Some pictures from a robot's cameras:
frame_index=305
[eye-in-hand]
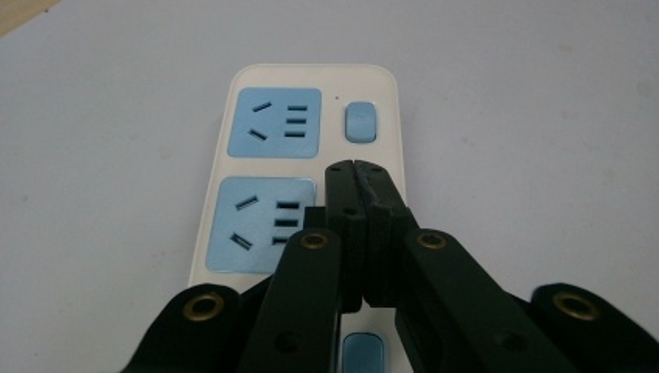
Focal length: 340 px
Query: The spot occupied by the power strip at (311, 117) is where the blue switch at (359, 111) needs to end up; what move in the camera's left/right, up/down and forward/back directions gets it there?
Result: 1.9 cm to the left, 0.2 cm down, 0.1 cm forward
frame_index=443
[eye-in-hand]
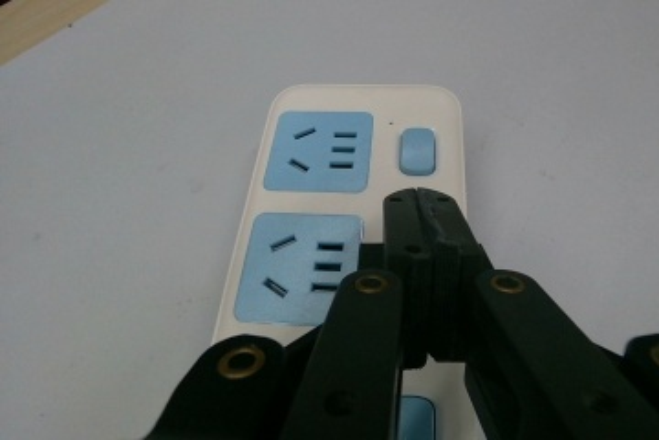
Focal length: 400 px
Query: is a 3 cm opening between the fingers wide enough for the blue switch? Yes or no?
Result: yes
